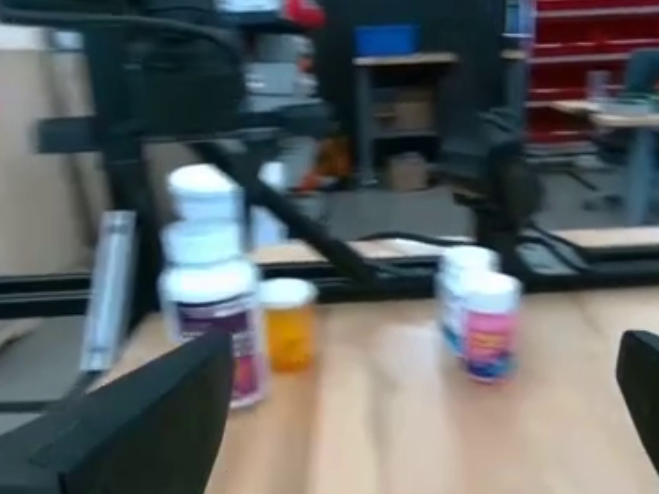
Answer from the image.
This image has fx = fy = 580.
How far forward along the gripper's pointing direction does the purple label at (222,315) sit relative to the gripper's fingertips?
25.9cm

Q: lateral offset of the white cap at (196,242) from the end effector's fingertips.
Left: 12.8cm

Along the approach direction, how far must the gripper still advance to reach the white bottle at (208,279)?
26.2cm

right of the claw: the purple label at (222,315)?
No

How much does the wrist need to advance for the fingertips to be even with the white cap at (196,242)?
26.8cm

